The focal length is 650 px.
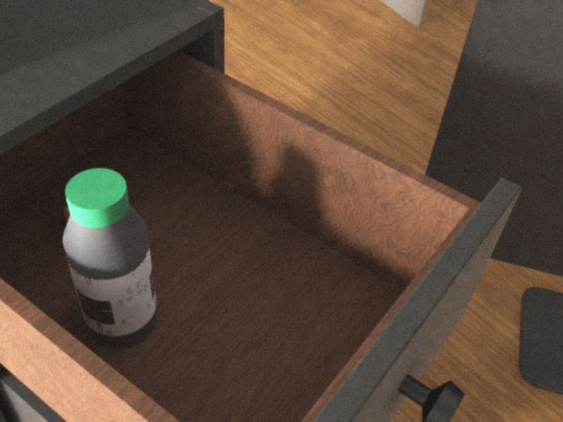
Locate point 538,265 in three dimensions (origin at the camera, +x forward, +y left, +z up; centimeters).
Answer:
(81.8, -32.2, -6.8)

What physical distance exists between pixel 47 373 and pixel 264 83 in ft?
3.382

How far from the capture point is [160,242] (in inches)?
17.99

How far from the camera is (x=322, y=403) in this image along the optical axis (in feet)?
0.909

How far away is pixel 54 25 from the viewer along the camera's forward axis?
0.404 meters

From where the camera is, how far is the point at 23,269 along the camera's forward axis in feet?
1.422

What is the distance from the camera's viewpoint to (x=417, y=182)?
0.378 meters

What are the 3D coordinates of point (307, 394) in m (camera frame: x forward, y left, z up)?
(0.383, -0.015, -0.108)

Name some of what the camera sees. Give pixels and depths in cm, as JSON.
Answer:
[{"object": "bottle", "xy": [110, 260], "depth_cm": 33.8}]

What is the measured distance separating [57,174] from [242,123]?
15.8 cm

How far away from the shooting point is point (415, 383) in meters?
0.322

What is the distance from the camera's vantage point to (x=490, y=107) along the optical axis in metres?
0.684

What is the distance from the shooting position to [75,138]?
0.498 m

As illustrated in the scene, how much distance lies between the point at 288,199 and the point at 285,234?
0.026 metres

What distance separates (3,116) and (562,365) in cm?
79.2
